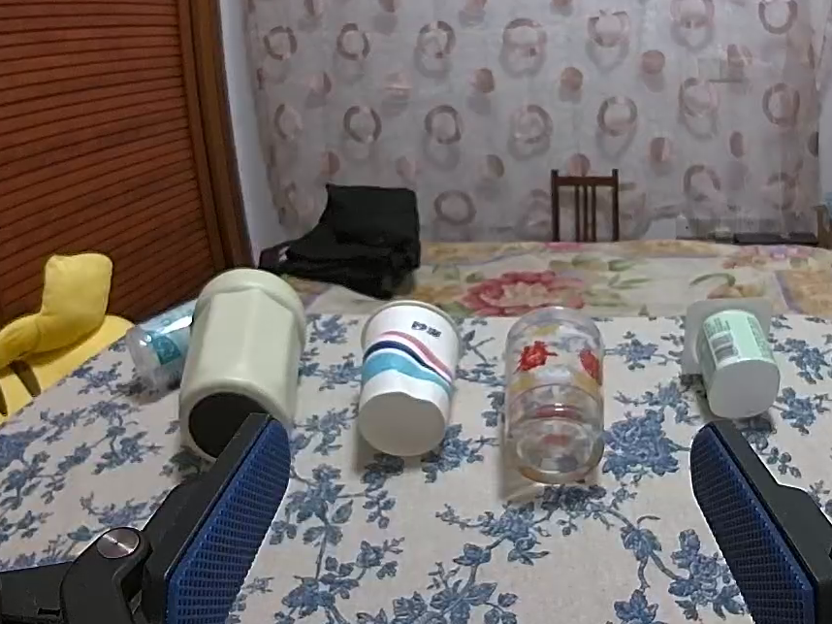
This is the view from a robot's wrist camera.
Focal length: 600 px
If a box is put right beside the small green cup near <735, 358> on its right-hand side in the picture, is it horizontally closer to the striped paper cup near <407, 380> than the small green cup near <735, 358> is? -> no
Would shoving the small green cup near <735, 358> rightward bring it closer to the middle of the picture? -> no
